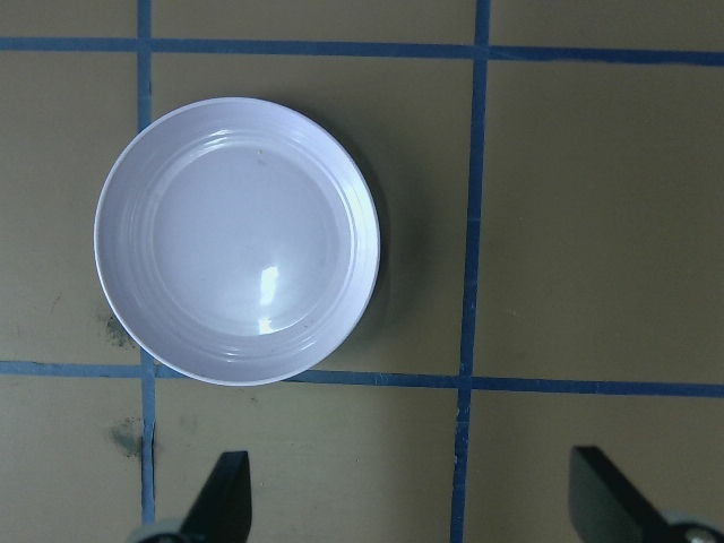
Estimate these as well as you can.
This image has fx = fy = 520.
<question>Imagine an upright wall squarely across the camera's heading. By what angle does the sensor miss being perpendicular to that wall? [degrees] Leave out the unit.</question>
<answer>6</answer>
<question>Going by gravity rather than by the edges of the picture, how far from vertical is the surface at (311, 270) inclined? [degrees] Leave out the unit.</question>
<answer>89</answer>
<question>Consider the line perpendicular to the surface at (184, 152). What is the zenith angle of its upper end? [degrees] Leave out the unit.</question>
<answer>30</answer>
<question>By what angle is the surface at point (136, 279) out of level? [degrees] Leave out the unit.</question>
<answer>33</answer>
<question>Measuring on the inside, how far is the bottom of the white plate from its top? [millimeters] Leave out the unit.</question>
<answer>22</answer>
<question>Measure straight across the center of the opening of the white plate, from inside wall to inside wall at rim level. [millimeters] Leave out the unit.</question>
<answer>191</answer>
